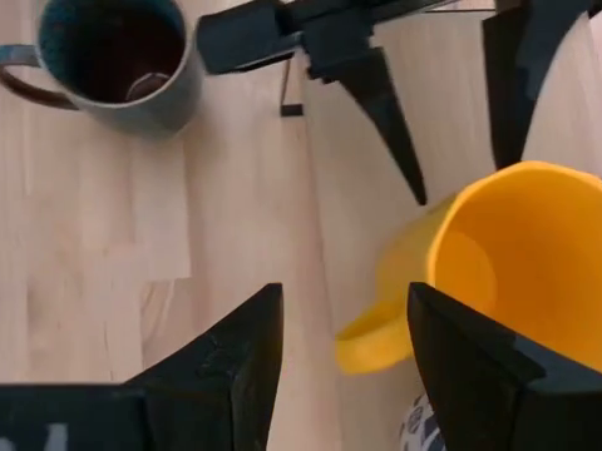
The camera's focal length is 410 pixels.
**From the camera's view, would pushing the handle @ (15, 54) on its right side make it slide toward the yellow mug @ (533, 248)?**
No.

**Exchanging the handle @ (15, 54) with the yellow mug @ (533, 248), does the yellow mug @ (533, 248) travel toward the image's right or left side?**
Left.

